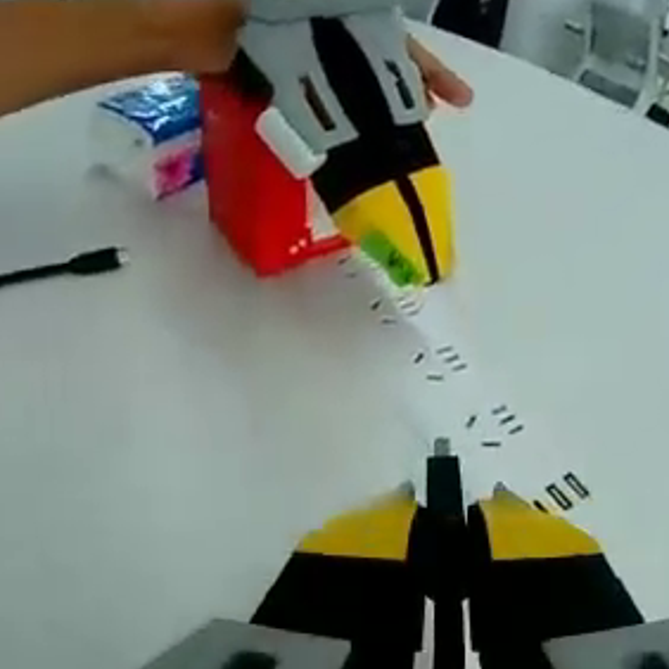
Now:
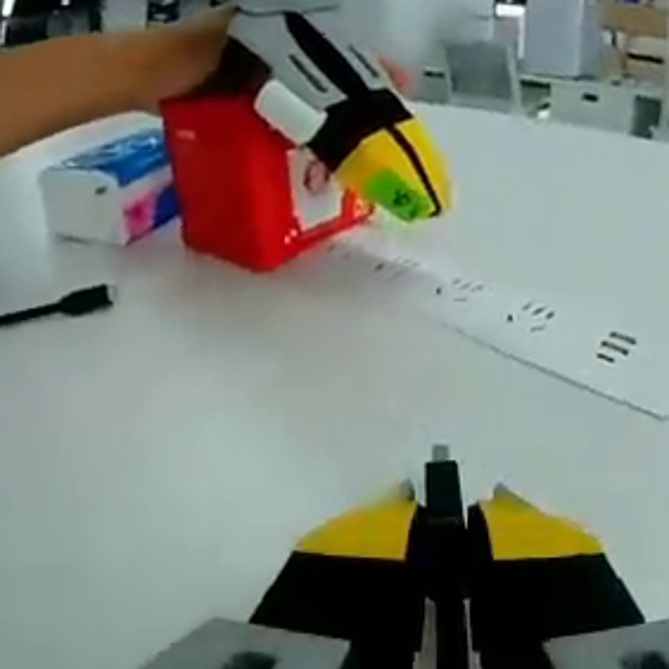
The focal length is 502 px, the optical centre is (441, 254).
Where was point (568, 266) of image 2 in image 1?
[578, 358]
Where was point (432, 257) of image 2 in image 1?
[431, 307]
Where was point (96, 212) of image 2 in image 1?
[133, 161]
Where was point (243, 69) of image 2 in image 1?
[254, 80]
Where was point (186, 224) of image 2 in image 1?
[210, 196]
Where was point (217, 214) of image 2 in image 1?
[231, 204]
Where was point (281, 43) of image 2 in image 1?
[296, 59]
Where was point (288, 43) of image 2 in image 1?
[306, 59]
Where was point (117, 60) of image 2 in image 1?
[152, 27]
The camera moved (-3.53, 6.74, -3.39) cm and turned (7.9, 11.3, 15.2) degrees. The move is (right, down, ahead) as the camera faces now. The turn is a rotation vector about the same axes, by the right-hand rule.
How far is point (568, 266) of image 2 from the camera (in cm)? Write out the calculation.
Match in image 1: (578, 358)
Lens distortion: small
Without the rotation = (578, 358) rotated by (-7.9, -11.3, -15.2) degrees = (511, 399)
Shift in y = 399 - 266 = 133 px
Pixels from centre = 399 - 254 = 145 px
Depth = (focal length * move down - pixels from centre * move ahead) / shift = (502 * 6.74 - 145 * (-3.39)) / 133 = (3383.48 - (-491.55)) / 133 = 3875.03 / 133 = 29.1 cm
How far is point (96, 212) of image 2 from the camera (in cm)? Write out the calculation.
Match in image 1: (133, 161)
Lens distortion: too large to triangulate
Depth ≈ 28.5 cm
